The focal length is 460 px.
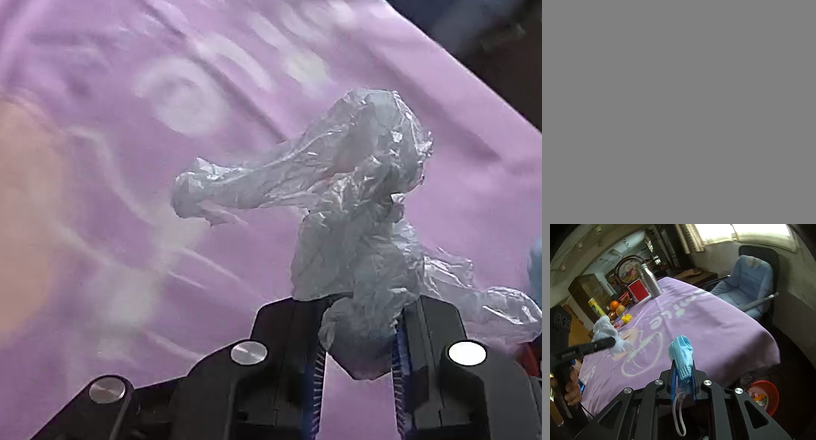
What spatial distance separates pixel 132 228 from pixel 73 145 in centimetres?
6.1

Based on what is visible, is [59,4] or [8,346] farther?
[59,4]

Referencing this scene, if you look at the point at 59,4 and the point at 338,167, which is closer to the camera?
the point at 338,167

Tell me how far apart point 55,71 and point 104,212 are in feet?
0.348

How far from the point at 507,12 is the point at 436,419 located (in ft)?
2.517

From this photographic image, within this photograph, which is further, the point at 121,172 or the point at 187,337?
the point at 121,172

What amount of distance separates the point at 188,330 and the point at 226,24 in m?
0.216

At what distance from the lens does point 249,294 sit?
0.741ft

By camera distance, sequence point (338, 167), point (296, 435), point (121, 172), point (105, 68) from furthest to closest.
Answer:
point (105, 68)
point (121, 172)
point (338, 167)
point (296, 435)

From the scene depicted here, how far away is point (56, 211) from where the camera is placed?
22.2cm

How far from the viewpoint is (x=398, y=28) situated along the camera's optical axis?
13.45 inches

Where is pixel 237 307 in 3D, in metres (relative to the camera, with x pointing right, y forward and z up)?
(-0.017, 0.222, -0.042)

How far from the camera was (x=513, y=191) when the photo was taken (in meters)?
0.286

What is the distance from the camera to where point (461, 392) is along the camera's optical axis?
72 mm

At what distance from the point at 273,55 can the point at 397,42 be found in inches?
4.13

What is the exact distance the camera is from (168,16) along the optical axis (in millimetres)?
303

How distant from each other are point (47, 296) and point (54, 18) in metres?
0.196

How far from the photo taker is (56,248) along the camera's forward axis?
0.214 metres

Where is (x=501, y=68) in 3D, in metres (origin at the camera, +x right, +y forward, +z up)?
(0.564, 0.990, 0.368)

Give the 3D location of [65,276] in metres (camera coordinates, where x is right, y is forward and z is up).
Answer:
(-0.101, 0.209, -0.030)

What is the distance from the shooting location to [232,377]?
77 millimetres

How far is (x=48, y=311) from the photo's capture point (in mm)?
199

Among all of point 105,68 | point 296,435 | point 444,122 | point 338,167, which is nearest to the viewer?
point 296,435
